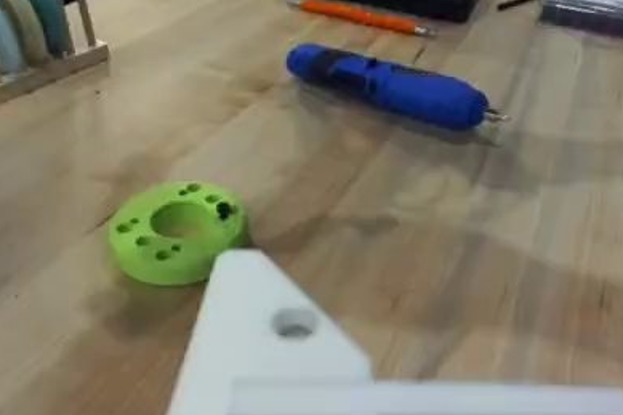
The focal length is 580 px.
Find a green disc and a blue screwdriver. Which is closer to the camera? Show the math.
Green disc: at (178, 223), depth ~ 40.6 cm
Blue screwdriver: at (425, 95), depth ~ 53.1 cm
Depths: 40.6 < 53.1
Answer: green disc
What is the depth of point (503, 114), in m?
0.581
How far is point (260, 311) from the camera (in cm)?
13.6
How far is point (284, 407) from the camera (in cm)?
10.0
